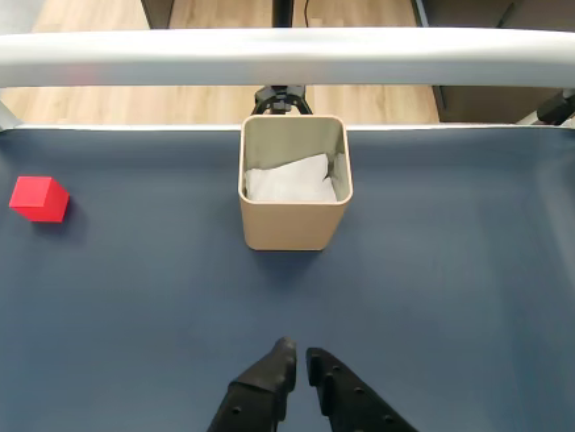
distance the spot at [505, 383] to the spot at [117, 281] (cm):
29.2
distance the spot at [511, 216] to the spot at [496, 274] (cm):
5.4
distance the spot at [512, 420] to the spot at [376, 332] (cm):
10.2
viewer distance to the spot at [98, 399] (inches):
7.8
